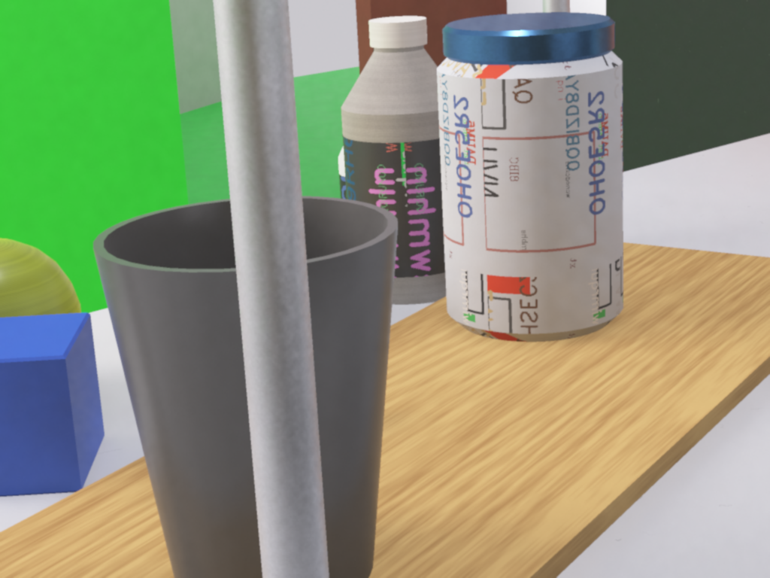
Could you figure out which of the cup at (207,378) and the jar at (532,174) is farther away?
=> the jar
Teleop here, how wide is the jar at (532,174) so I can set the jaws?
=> 8.3 cm
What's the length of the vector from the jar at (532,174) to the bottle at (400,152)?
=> 11.7 cm
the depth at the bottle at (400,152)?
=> 72.6 cm
